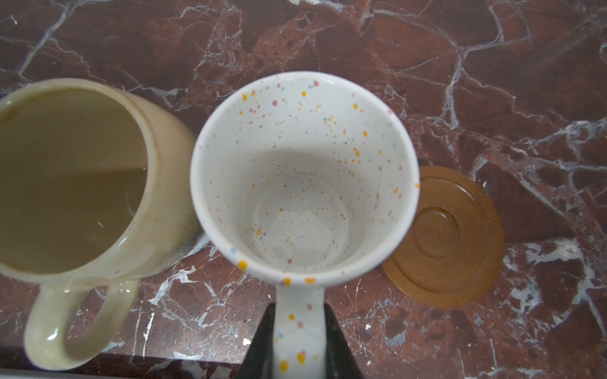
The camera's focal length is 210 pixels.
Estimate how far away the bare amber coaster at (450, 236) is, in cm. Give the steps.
Actual size ≈ 10.5 cm
Edges: (426, 304), (474, 183)
Size in pixels = sqrt((474 - 426)^2 + (304 - 183)^2) = 130 px
Depth = focal length * actual size / size in pixels = 210 * 10.5 / 130 = 17.0 cm
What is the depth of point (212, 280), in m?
0.178
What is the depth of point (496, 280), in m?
0.183
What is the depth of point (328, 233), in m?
0.145
